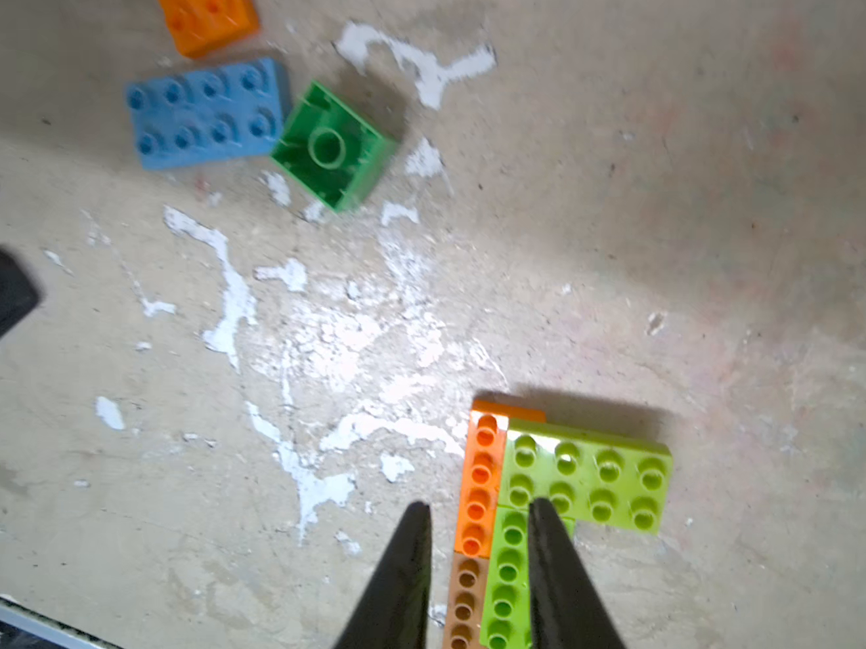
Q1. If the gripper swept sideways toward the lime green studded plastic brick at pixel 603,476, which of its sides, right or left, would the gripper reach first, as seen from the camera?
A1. left

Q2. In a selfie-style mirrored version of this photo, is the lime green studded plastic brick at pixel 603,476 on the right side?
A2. no

